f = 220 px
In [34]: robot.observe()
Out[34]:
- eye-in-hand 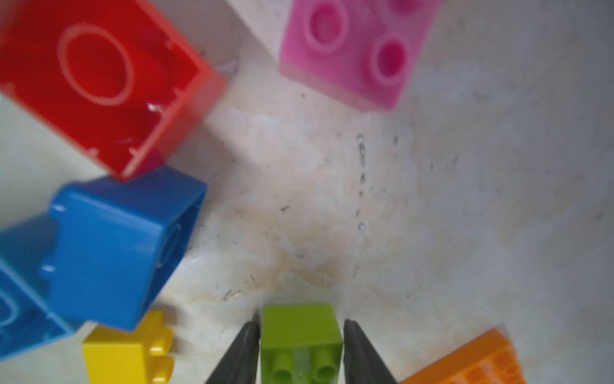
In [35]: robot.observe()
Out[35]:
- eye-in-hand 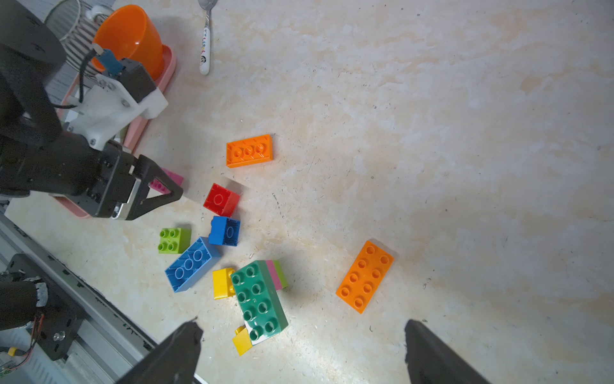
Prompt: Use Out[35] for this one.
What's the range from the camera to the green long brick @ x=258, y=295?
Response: 19.9 cm from the camera.

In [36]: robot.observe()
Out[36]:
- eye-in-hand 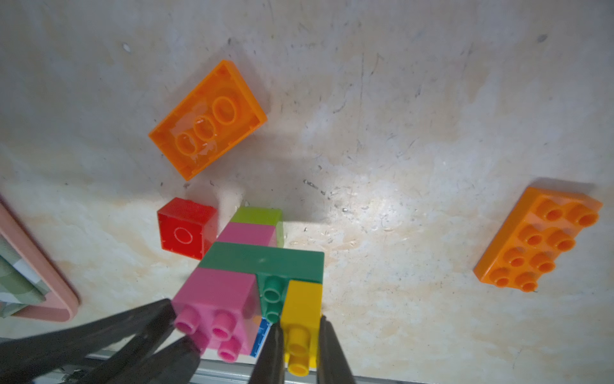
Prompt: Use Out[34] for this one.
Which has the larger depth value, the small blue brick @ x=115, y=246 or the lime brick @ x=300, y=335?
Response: The lime brick is further.

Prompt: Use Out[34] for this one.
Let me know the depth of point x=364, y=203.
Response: Point x=364, y=203 sits about 8.3 cm away.

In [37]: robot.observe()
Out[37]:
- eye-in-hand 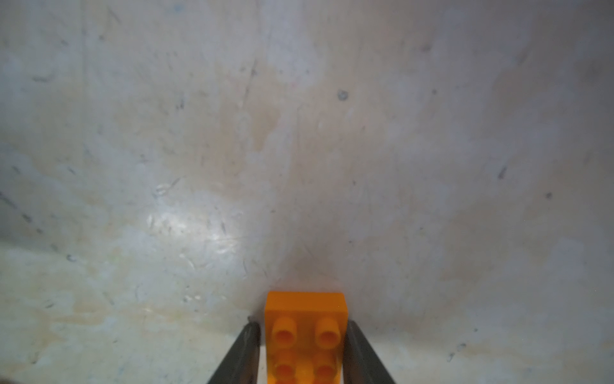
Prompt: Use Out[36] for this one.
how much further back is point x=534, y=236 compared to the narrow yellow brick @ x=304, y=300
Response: It's 4.1 cm deeper.

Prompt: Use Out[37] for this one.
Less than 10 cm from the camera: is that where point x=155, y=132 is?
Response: Yes.

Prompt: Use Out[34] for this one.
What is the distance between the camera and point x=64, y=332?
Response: Approximately 6.3 cm.

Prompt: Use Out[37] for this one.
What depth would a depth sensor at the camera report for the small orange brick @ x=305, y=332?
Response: Estimated at 8.1 cm.

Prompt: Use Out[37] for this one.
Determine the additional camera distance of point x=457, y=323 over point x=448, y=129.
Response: Point x=457, y=323 is 2.5 cm farther back.

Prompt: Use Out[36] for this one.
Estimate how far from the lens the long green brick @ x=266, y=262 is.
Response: Approximately 10.4 cm.

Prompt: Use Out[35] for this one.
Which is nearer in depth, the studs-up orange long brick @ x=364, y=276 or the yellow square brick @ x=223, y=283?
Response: The studs-up orange long brick sits closer.

